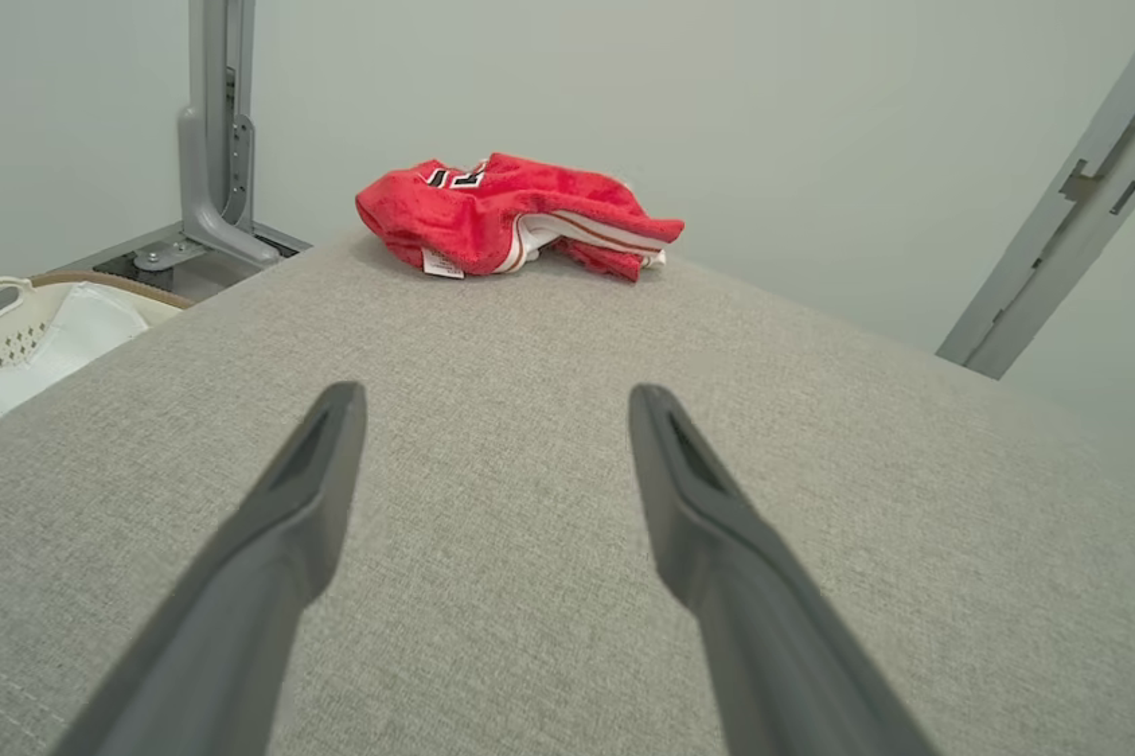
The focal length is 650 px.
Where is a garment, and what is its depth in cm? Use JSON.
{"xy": [484, 214], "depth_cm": 39.7}
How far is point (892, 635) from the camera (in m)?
0.243
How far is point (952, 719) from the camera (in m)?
0.221
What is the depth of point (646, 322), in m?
0.402
